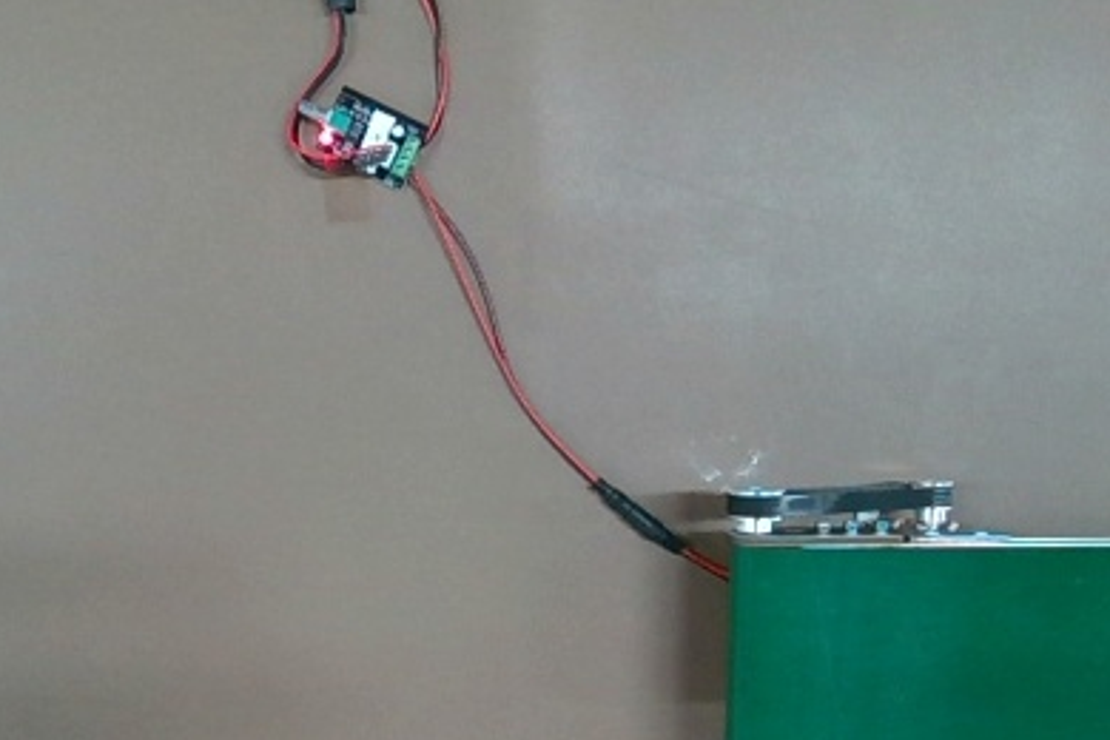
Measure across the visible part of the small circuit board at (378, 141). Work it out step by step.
True size ≈ 5.2 cm
Edge pixels: (322, 113), (414, 159)
Size in the image = √((414 - 322)² + (159 - 113)²) = 103 px
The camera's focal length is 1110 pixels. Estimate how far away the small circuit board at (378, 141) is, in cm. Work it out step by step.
Depth = focal length × true size / size in the image = 1110 × 5.2 / 103 = 56.0 cm
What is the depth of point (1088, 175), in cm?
57.3
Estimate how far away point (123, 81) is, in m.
0.57
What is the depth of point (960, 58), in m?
0.56
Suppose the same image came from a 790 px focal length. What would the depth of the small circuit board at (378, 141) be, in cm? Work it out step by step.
Depth = focal length × true size / size in the image = 790 × 5.2 / 103 = 39.9 cm
